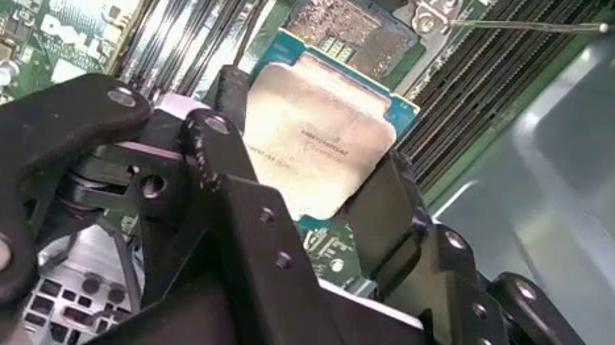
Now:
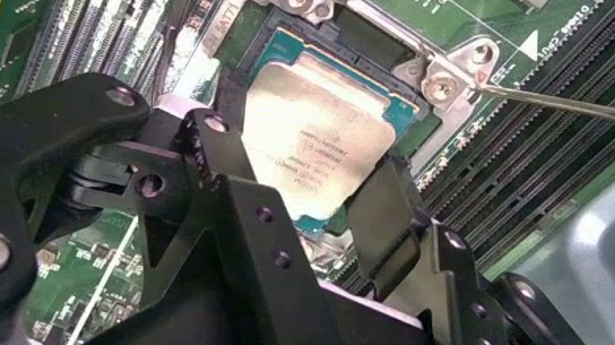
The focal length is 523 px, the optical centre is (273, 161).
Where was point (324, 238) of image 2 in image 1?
hidden
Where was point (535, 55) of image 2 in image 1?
[486, 2]
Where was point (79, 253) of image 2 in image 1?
hidden
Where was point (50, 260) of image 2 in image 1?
hidden
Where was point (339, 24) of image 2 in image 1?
out of view
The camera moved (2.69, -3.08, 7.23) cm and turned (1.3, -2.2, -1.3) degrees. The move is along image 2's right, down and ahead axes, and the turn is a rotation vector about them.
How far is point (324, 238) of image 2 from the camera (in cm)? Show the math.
Same point in image 1: hidden, so can't triangulate
Depth ≈ 17.4 cm
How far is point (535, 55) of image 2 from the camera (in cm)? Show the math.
Same point in image 1: (486, 2)
Lens distortion: small
Corrected for the turn = (486, 2) rotated by (-1.3, 2.2, 1.3) degrees = (512, 17)
Parallax in y = 17 - 55 = -38 px
Pixels from centre = 17 - 161 = -144 px
Depth = (focal length × move down - pixels from centre × move ahead) / parallax = (523 × (-3.08) - (-144) × 7.23) / (-38) = (-1610.84 - (-1041.12)) / (-38) = -569.72 / (-38) = 15.0 cm
